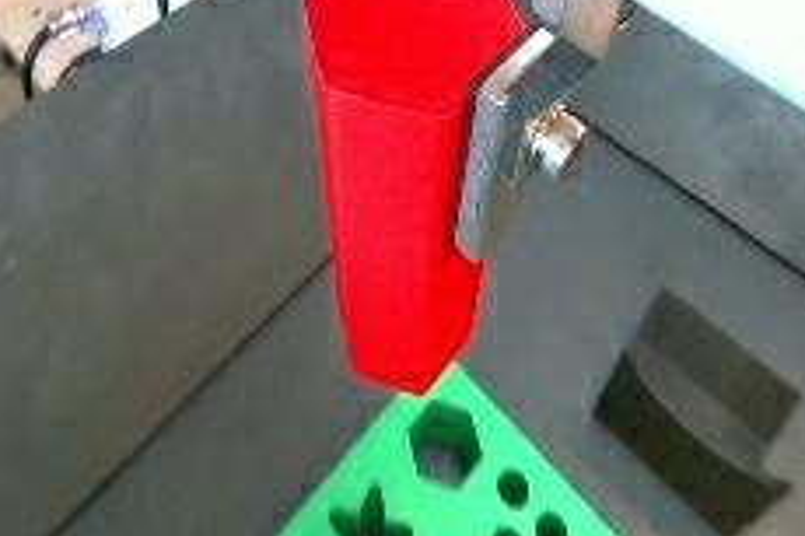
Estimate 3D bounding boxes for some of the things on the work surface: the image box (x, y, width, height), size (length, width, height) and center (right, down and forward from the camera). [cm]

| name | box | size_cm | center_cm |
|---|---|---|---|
| black curved block | [595, 291, 203, 245] | [11.9, 11.6, 6.5] | [24.0, 7.5, 45.0] |

